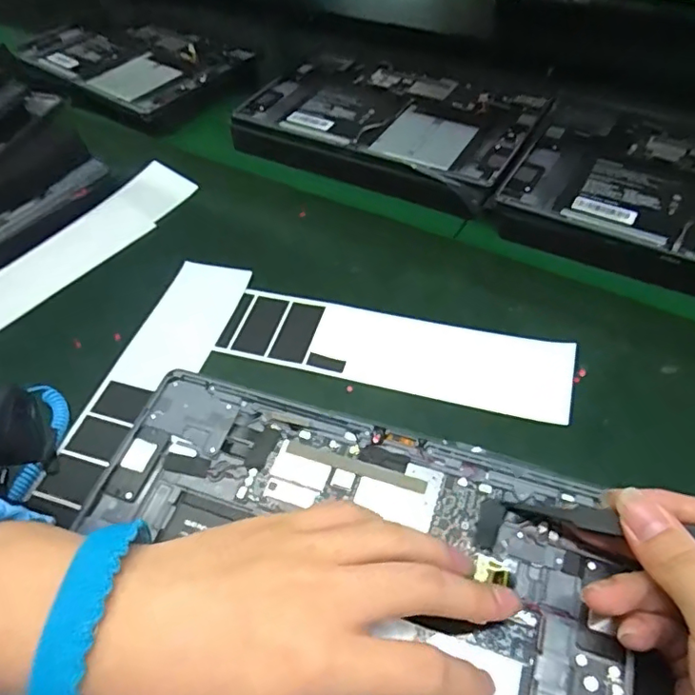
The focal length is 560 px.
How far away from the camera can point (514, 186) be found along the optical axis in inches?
16.84

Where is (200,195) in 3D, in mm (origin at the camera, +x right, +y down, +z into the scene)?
(-122, -126, 464)

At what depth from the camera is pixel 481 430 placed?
1.065 ft

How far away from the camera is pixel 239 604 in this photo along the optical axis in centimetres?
19.2

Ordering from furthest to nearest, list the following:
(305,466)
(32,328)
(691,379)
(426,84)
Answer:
(426,84)
(32,328)
(691,379)
(305,466)

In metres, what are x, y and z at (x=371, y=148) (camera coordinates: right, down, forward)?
(0.021, -0.169, 0.472)

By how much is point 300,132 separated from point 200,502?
346 millimetres

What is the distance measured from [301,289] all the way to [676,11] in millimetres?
570

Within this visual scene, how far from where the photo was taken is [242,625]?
186mm

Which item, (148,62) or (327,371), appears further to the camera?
(148,62)

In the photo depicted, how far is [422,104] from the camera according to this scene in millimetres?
517

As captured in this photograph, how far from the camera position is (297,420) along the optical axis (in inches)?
11.83

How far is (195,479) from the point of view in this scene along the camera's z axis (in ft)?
0.943

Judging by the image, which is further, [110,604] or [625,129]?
[625,129]

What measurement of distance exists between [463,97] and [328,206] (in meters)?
0.189

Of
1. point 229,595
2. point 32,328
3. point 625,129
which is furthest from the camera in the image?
point 625,129

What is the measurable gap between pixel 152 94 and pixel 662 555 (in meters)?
0.563

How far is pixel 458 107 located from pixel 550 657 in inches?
17.60

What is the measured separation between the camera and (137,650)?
0.186 m

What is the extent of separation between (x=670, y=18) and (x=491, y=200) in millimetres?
403

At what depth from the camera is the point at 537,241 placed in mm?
412

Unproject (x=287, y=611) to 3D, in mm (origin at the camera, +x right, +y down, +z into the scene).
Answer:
(-20, 89, 188)

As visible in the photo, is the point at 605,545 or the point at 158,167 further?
the point at 158,167
